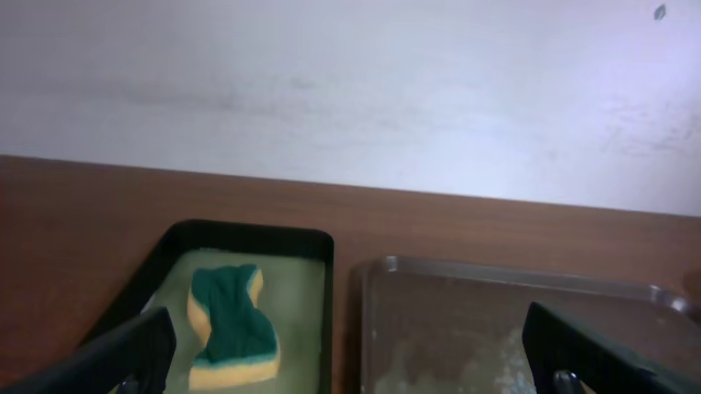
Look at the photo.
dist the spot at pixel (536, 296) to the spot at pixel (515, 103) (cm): 32.4
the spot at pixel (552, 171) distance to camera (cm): 65.0
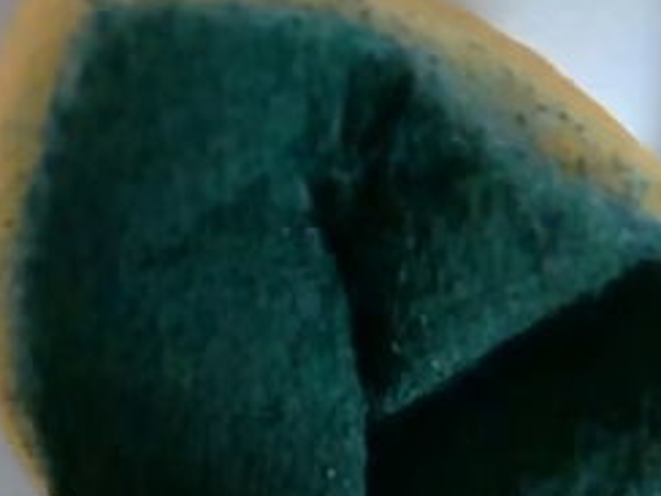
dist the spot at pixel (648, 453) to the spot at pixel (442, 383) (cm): 1.9
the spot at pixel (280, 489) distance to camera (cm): 7.3
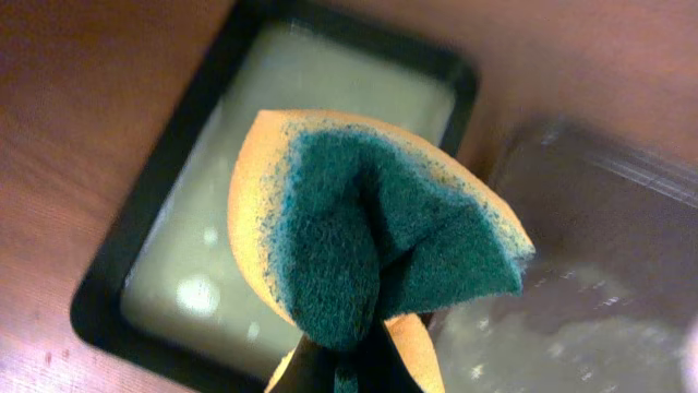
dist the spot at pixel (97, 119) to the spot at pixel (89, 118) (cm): 0.6
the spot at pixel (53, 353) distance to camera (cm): 24.0
